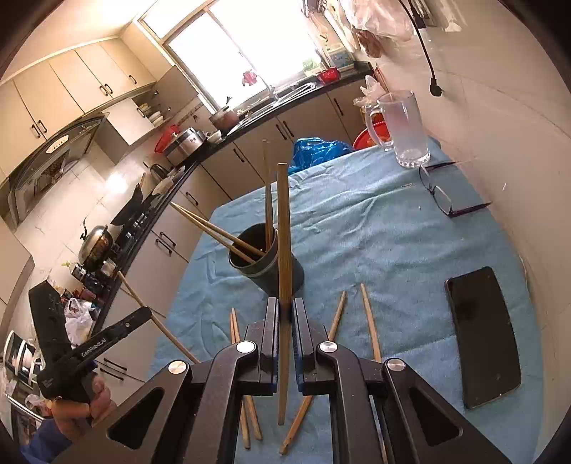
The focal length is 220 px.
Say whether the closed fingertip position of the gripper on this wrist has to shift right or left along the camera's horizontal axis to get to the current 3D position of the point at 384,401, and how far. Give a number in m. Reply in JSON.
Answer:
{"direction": "right", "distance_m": 0.036}

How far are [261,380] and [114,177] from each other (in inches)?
78.04

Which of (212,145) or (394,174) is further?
(212,145)

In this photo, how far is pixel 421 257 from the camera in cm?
26.3

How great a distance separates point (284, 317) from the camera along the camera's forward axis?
120 mm

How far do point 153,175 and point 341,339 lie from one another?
202.1 centimetres

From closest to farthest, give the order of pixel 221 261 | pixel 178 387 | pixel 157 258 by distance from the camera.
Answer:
1. pixel 178 387
2. pixel 221 261
3. pixel 157 258

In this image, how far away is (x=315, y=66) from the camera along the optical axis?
133.3 cm

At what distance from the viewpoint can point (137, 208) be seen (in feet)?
4.047

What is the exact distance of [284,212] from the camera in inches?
4.36

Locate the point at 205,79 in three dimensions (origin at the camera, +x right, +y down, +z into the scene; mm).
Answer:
(-724, -1585, 1543)

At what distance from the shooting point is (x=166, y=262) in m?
1.146

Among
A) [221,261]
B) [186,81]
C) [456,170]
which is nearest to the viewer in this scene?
[456,170]

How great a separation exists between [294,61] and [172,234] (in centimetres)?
169.4

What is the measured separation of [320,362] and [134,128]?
1.969 meters

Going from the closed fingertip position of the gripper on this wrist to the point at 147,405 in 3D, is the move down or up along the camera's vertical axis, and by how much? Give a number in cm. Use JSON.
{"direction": "down", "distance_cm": 1.6}

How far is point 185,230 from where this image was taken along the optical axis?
1.338 metres

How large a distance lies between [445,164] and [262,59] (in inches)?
73.24

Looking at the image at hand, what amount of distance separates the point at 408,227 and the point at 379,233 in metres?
0.050

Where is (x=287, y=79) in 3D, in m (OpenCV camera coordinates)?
(0.047, -1.453, 1.500)

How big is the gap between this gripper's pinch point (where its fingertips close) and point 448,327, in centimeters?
21.0

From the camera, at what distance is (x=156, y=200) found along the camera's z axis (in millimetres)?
1384

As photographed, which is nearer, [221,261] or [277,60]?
[221,261]

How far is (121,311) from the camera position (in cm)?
81.9

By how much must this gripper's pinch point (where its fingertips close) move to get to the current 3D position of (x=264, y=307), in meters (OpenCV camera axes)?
(-0.030, 0.066, 0.230)

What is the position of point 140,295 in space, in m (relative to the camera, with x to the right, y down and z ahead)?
(-0.730, 0.252, 0.945)

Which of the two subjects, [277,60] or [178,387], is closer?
[178,387]
